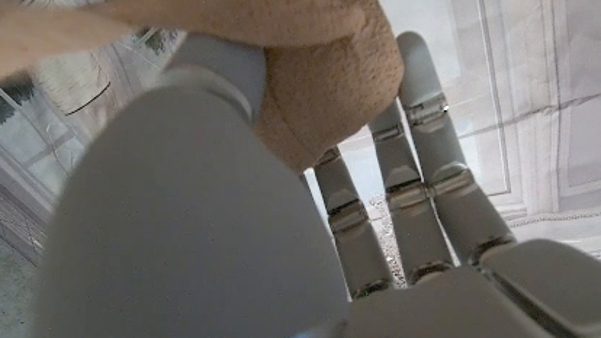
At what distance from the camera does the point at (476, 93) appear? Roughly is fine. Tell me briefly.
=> Somewhere near 30 cm.
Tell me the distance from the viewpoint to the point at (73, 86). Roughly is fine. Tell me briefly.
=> It's roughly 49 cm from the lens.
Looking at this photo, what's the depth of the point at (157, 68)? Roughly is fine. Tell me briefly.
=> Roughly 40 cm.
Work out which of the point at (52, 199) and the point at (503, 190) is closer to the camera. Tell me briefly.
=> The point at (503, 190), by the look of it.
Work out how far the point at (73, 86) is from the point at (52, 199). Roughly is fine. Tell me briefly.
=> Straight line: 28 cm.
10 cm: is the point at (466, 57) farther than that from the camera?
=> yes
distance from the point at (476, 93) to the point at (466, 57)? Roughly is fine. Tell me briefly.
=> About 3 cm apart.
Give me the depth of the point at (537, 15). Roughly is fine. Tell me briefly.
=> Approximately 26 cm.
